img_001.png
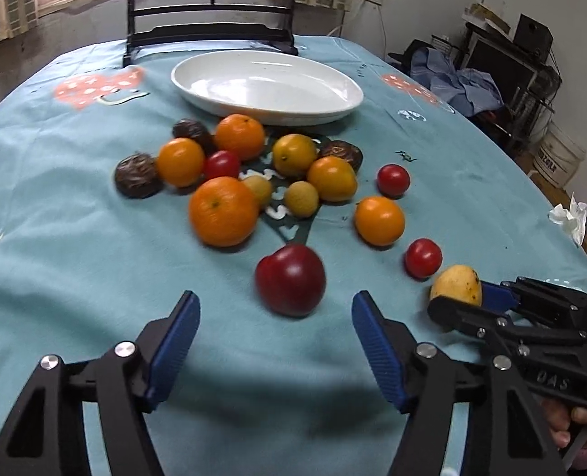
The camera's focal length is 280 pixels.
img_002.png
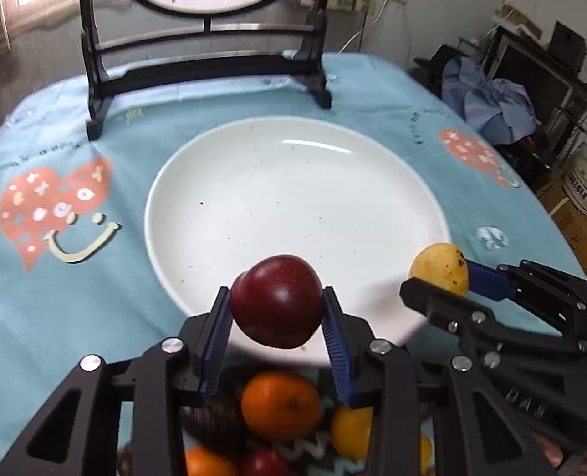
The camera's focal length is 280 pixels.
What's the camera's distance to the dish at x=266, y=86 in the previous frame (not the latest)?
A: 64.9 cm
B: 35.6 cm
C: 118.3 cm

B

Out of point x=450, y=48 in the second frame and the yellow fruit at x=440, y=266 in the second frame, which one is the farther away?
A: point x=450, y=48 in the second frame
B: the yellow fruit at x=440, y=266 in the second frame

A

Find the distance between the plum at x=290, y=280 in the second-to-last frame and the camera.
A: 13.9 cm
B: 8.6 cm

A

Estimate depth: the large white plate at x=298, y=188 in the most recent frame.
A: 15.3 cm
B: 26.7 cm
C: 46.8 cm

B

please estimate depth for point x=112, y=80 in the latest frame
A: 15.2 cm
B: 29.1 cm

B

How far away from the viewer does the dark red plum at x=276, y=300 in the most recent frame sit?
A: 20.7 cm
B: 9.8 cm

B

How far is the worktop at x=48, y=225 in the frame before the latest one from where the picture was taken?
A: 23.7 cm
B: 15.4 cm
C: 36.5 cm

B

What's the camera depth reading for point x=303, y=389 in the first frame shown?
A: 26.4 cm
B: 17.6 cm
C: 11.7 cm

C

